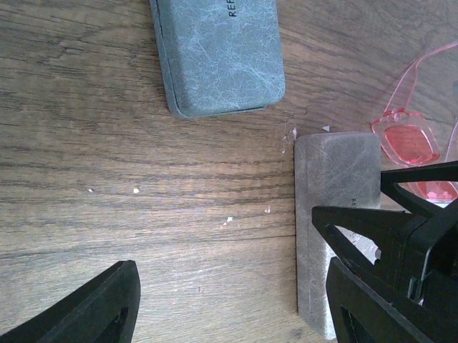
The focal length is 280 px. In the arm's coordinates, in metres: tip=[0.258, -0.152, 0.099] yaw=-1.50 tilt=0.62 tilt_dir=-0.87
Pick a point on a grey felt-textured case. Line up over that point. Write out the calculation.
Grey felt-textured case: at (220, 46)
Going straight down, the gripper lands at: (159, 218)
Error right in the image ≈ 0.025 m
Error up in the image ≈ 0.096 m
Image right, in the arm's axes = (cos(yaw), sin(yaw)) = (cos(-1.50), sin(-1.50)) = (0.071, -0.997)
Image up, in the arm's axes = (-sin(yaw), cos(yaw)) = (0.997, 0.071)
Move = error right * image right + error up * image up = 0.025 * (0.071, -0.997) + 0.096 * (0.997, 0.071) = (0.097, -0.018) m
Goal = tip + move = (0.258, -0.152) + (0.097, -0.018) = (0.355, -0.170) m
Length of the move = sqrt(0.097^2 + (-0.018)^2) = 0.099 m
Already lined up (within 0.02 m)? 0.099 >= 0.02, so no
